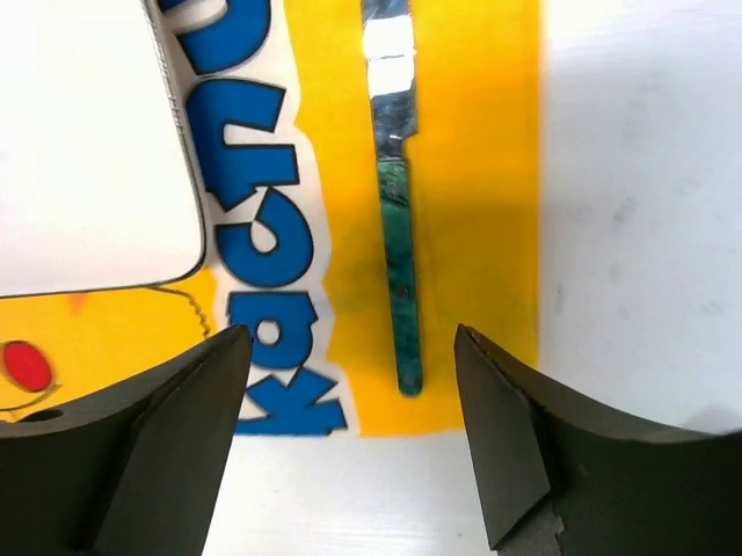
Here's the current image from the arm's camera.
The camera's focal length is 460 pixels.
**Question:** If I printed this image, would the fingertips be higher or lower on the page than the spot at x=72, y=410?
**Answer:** higher

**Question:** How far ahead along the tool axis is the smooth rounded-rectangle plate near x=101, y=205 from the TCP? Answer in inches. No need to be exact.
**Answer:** approx. 3 in

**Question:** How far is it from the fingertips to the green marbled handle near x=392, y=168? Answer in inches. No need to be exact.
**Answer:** approx. 3 in

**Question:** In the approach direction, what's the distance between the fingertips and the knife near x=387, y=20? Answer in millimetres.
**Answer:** approx. 97 mm

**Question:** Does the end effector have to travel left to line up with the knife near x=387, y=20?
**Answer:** no

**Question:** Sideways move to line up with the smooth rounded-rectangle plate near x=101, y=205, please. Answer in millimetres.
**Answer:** left: 112 mm

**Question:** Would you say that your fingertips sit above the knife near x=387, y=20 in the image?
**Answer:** no

